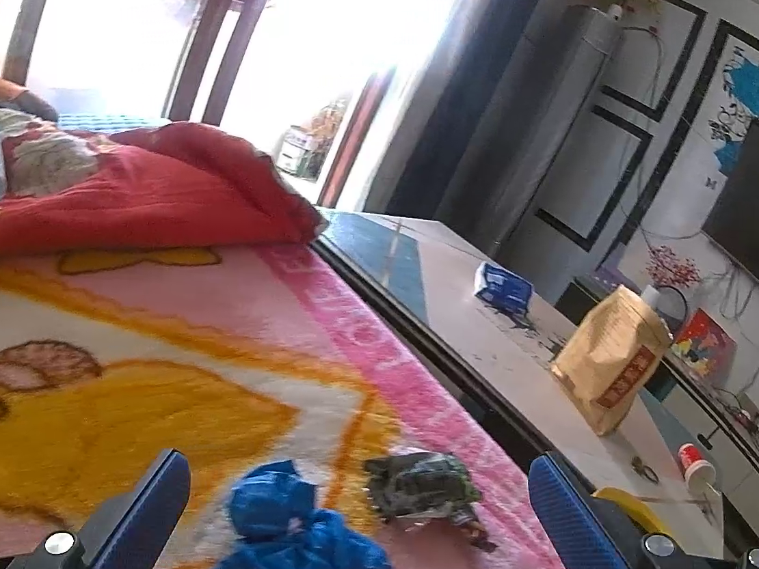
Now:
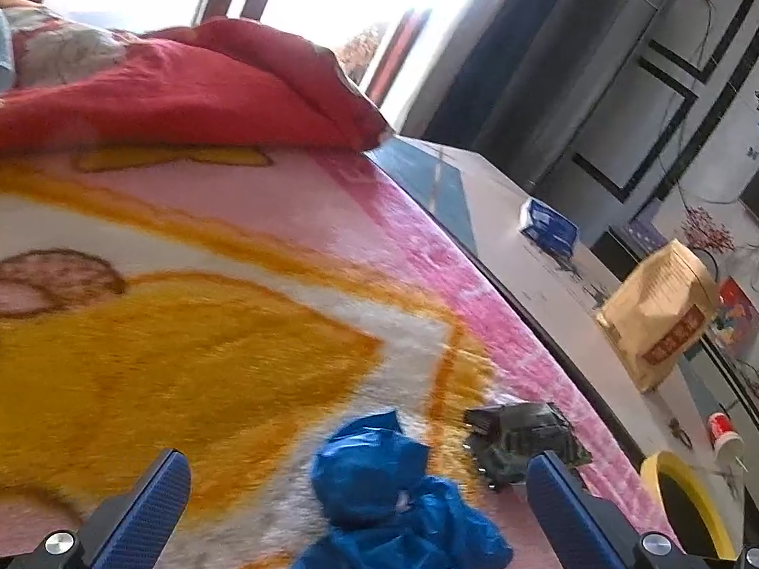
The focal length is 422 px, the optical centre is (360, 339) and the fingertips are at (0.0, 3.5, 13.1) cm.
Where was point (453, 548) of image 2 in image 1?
[335, 560]
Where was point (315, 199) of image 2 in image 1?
[254, 292]
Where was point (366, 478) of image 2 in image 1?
[261, 505]
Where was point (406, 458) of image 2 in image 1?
[297, 493]
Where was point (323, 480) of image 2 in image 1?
[232, 506]
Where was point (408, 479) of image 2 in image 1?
[301, 509]
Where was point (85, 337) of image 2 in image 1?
[72, 407]
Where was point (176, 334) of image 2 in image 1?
[138, 406]
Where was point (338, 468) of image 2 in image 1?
[241, 497]
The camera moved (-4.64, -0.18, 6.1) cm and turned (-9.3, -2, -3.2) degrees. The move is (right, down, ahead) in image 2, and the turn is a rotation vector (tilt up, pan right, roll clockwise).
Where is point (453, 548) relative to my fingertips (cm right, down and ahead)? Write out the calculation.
In image 1: (335, 560)
Lens distortion: too large to triangulate
Estimated depth ~ 14.3 cm
Right of the camera ~ 3.5 cm
Down from the camera ~ 8.0 cm
From the fingertips = (right, down, depth) - fingertips = (3.5, 8.0, 14.3) - (0.0, 3.5, 13.1) = (3.5, 4.5, 1.2) cm
Between the fingers? no
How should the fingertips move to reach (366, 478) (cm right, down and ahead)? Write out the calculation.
In image 1: (261, 505)
Lens distortion: too large to triangulate
Estimated depth ~ 14.1 cm
Right of the camera ~ 0.2 cm
Down from the camera ~ 4.8 cm
From the fingertips = (right, down, depth) - fingertips = (0.2, 4.8, 14.1) - (0.0, 3.5, 13.1) = (0.2, 1.3, 1.0) cm
Between the fingers? maybe
